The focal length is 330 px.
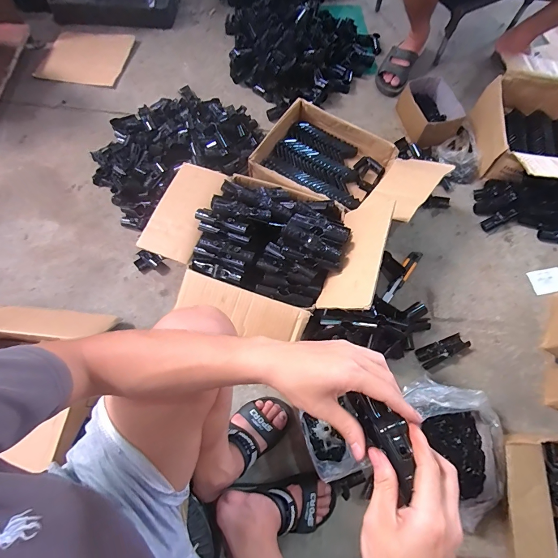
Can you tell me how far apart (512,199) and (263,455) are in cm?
96.5

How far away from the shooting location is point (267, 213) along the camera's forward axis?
0.759m

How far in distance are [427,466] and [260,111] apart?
3.736ft

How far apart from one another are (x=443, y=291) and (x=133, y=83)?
1229 mm

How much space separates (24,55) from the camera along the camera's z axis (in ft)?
3.649

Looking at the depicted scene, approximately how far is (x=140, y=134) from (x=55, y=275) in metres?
0.467

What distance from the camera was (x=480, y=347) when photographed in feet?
2.713

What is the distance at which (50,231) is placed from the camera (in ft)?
3.000

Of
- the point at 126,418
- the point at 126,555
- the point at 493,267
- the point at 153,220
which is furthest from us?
the point at 493,267

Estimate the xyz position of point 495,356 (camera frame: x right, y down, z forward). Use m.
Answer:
(0.547, 0.196, 0.820)

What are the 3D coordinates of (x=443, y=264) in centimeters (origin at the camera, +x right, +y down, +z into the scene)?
(46.6, -4.1, 92.2)

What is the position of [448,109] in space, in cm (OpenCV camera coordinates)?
(58.2, -58.5, 112.0)

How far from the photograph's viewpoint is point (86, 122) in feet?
3.421

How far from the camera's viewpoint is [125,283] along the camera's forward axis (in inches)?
34.76

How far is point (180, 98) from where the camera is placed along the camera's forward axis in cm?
109.8

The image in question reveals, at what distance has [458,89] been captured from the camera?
3.846ft

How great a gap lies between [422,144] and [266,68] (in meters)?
0.582

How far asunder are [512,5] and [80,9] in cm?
161.5

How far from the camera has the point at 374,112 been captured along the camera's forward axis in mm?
1129

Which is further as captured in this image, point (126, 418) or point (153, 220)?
point (153, 220)

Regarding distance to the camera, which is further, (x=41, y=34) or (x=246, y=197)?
(x=41, y=34)

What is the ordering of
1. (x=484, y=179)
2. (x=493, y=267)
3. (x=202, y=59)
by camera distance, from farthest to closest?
1. (x=202, y=59)
2. (x=484, y=179)
3. (x=493, y=267)

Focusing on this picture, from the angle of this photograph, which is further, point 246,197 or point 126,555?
point 246,197
